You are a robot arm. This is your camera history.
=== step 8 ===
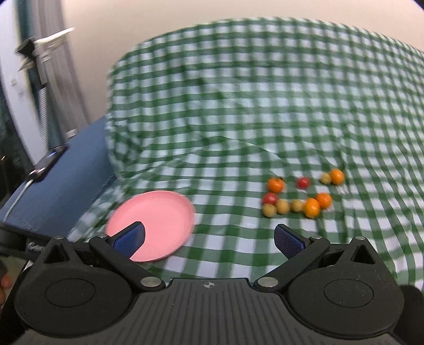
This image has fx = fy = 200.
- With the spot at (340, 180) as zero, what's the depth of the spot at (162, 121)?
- 27.0 centimeters
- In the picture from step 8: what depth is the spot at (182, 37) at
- 60.1 centimeters
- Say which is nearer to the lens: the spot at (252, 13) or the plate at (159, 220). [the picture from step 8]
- the plate at (159, 220)
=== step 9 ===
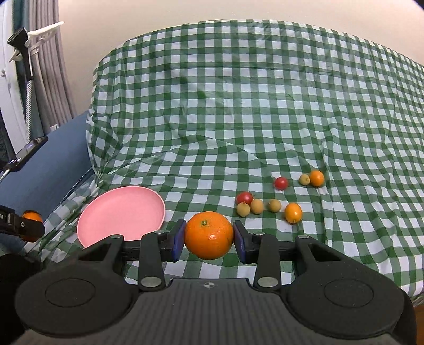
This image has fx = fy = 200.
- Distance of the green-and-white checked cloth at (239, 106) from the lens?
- 62.9 centimeters
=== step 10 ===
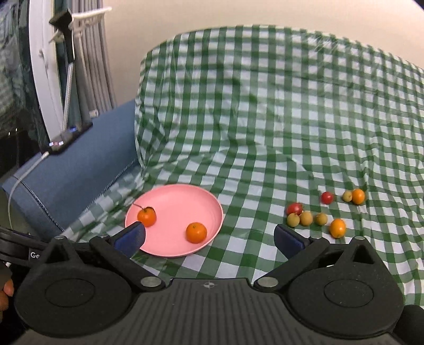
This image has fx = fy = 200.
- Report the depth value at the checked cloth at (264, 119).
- 62.4 centimeters
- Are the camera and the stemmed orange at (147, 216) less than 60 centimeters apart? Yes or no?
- yes
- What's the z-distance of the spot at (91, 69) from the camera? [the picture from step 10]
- 77.4 centimeters
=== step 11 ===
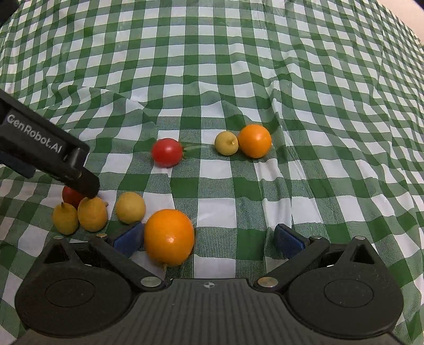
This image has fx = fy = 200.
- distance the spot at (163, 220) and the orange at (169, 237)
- 1.3 centimeters
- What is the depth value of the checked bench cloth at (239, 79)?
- 31.5 centimeters
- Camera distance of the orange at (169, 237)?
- 11.7 centimeters
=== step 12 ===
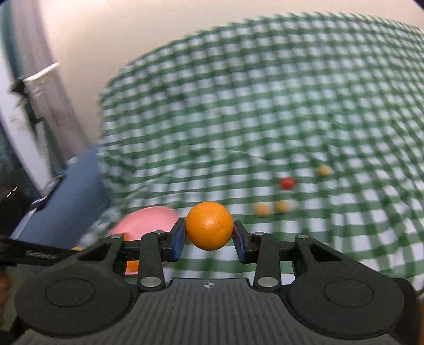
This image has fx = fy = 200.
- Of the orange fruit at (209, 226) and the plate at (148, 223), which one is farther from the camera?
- the plate
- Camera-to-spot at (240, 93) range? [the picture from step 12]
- 63.8 centimeters
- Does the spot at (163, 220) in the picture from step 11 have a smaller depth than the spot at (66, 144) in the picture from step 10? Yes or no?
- yes
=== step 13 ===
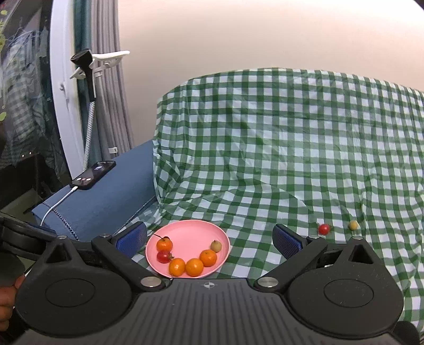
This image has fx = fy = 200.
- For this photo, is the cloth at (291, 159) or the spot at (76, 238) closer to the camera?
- the spot at (76, 238)
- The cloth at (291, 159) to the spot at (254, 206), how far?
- 23.5 centimeters
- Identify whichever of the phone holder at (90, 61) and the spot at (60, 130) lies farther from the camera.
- the spot at (60, 130)
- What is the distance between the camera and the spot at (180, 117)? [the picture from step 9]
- 64.5 centimeters
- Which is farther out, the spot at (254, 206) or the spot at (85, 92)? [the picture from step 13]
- the spot at (85, 92)
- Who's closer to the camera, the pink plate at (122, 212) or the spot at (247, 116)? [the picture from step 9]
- the pink plate at (122, 212)
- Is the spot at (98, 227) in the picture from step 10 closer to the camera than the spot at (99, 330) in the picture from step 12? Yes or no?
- no
